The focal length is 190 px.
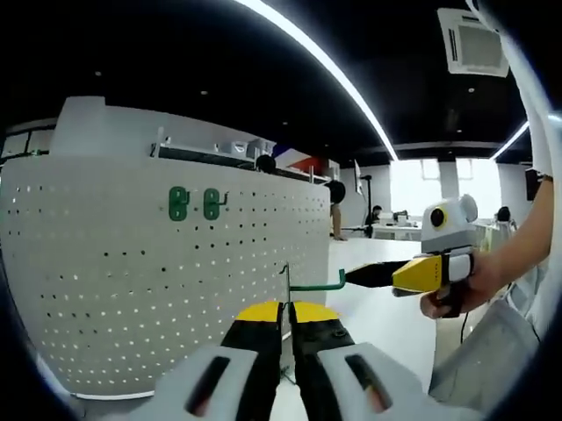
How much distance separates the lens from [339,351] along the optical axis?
52 mm

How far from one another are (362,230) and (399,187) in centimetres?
375.1

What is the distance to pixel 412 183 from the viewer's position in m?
4.412

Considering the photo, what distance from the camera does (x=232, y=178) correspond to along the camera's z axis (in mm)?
275

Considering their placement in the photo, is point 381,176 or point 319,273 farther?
point 381,176

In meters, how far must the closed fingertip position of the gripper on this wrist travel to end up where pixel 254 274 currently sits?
0.200

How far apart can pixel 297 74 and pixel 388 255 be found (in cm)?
246.5

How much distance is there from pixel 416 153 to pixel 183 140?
576.9 centimetres

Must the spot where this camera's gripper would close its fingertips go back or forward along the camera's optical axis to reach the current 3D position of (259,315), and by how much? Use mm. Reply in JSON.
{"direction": "back", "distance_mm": 38}

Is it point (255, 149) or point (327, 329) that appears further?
point (255, 149)

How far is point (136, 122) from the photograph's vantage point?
5.751 ft

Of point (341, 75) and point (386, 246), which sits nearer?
point (386, 246)

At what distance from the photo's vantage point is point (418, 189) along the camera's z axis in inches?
169.37

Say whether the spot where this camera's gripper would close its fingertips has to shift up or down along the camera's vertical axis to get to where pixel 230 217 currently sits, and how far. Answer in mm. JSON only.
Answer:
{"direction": "up", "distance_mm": 46}

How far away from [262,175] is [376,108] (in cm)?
358.7

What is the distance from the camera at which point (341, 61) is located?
1.760 meters

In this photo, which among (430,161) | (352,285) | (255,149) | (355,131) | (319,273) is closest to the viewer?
(319,273)

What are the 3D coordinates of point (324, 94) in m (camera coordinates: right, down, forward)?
(0.667, -1.934, 2.493)

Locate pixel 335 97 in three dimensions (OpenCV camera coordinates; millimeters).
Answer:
(881, -1943, 2571)

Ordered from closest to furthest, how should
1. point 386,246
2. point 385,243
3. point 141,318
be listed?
point 141,318, point 386,246, point 385,243

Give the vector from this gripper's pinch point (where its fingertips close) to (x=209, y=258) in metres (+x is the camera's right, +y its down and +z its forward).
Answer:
(-0.104, 0.013, 0.124)

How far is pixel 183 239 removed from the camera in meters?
0.219

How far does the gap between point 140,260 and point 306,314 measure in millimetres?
206

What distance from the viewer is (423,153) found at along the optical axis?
4.088 metres

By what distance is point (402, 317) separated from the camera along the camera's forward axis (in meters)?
0.397

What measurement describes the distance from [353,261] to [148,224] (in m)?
1.062

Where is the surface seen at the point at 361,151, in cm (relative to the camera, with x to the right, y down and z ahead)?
(218.1, -175.3, 464.8)
